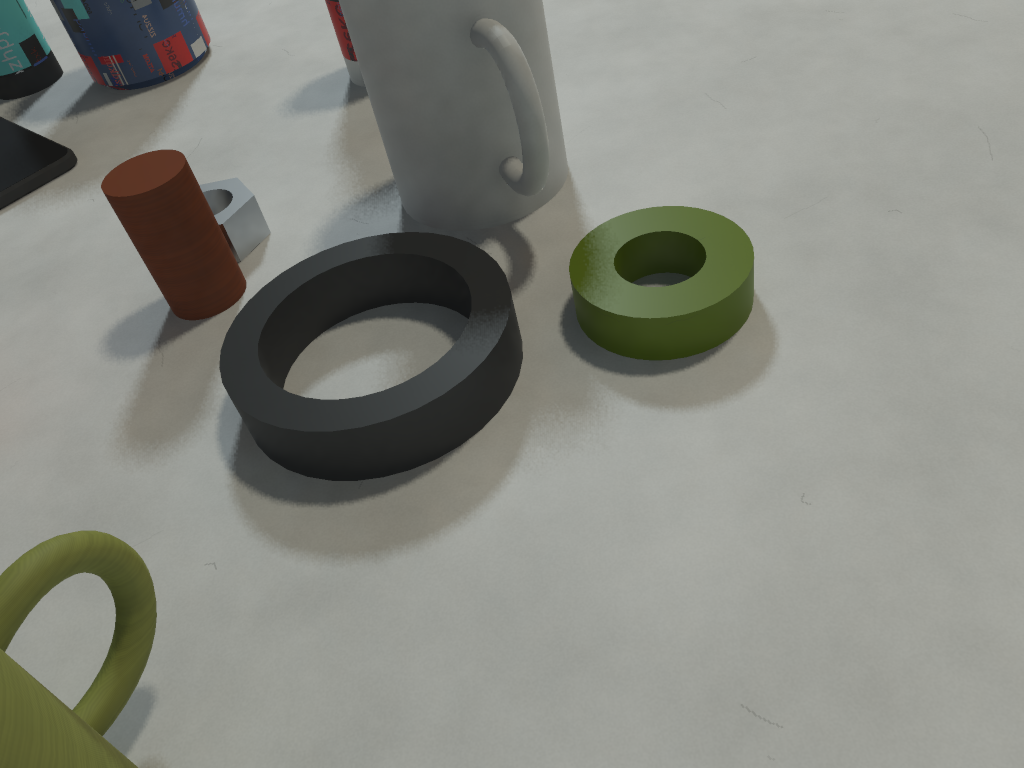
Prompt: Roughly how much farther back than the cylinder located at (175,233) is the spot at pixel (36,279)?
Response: 7.4 centimeters

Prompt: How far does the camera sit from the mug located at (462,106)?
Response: 33.5 centimeters

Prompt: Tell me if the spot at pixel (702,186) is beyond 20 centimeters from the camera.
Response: Yes

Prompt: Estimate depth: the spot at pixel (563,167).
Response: 38.5 centimeters

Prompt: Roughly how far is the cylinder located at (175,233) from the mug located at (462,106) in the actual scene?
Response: 12.0 centimeters

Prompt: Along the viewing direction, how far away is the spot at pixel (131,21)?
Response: 52.4 centimeters

